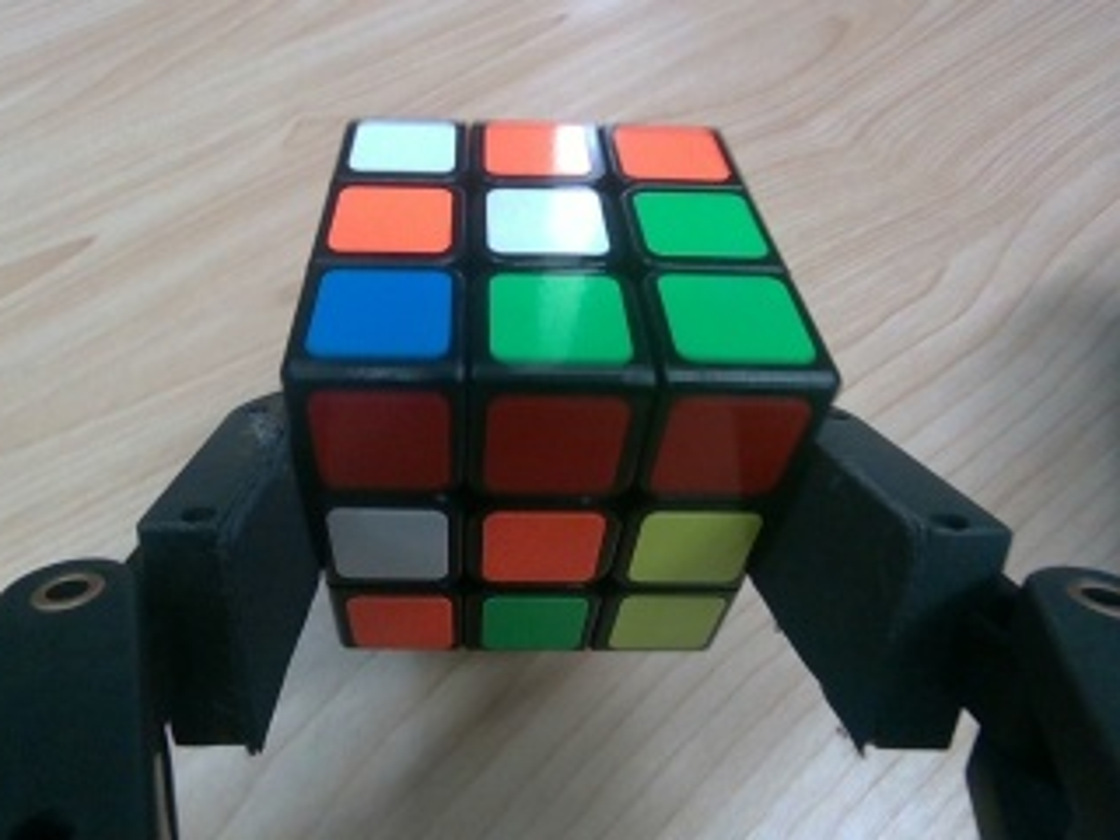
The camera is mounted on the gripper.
> open gripper how much for the colour puzzle cube?
A. 0.05 m
B. 0.24 m
C. 0.03 m
D. 0.12 m
A.
> How far from the camera would you say the colour puzzle cube is?
A. 0.07 m
B. 0.12 m
A.
